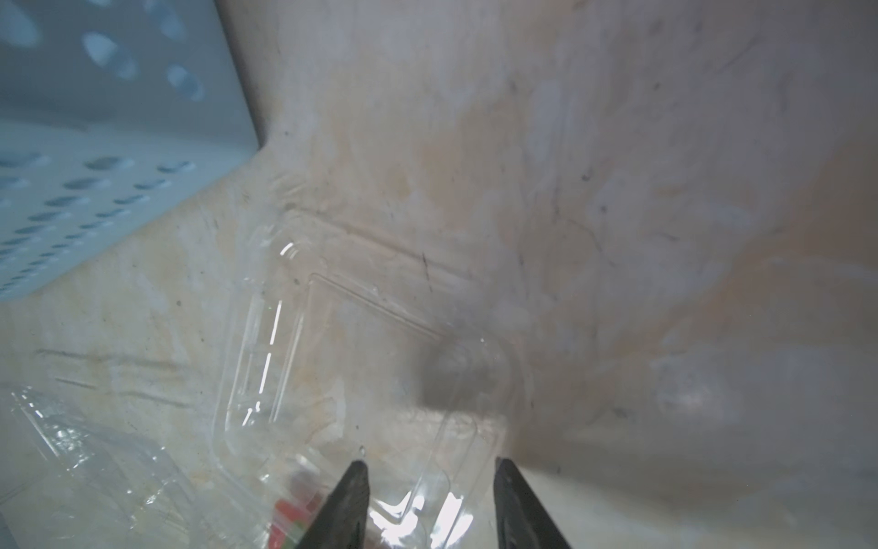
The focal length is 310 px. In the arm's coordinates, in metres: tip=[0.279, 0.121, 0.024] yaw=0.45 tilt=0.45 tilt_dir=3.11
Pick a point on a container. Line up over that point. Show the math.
Container: at (364, 370)
Going straight down, the gripper lands at: (446, 441)
Gap right in the image: about -0.031 m
Gap up in the image: about 0.018 m
Image right, in the arm's axes = (cos(yaw), sin(yaw)) = (cos(0.45), sin(0.45)) = (0.900, 0.435)
Image up, in the arm's axes = (-sin(yaw), cos(yaw)) = (-0.435, 0.900)
Move = gap right * image right + gap up * image up = -0.031 * (0.900, 0.435) + 0.018 * (-0.435, 0.900) = (-0.036, 0.003) m
New position = tip + move = (0.279, 0.121) + (-0.036, 0.003) = (0.243, 0.124) m
Length of the move = sqrt((-0.036)^2 + 0.003^2) = 0.036 m
Lined up before moving (within 0.02 m)? 0.036 >= 0.02, so no
